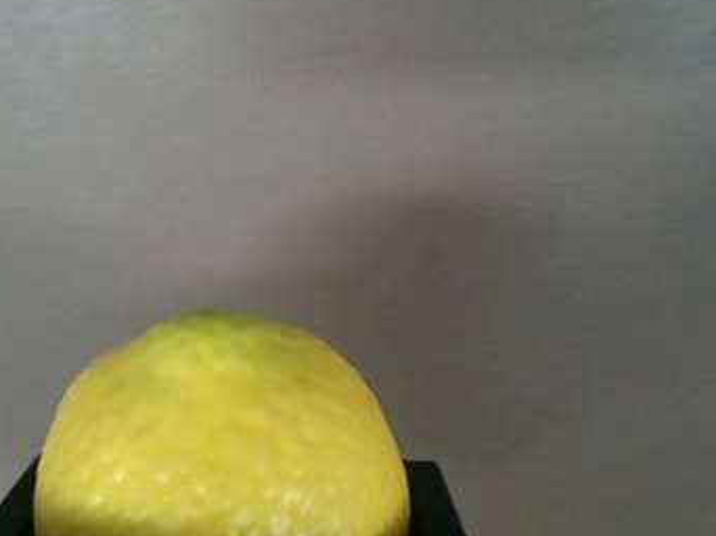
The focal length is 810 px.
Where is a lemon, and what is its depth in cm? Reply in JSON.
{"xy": [222, 507], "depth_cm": 10.8}
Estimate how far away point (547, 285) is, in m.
0.247
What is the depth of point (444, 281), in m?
0.247
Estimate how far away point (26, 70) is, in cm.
23.5
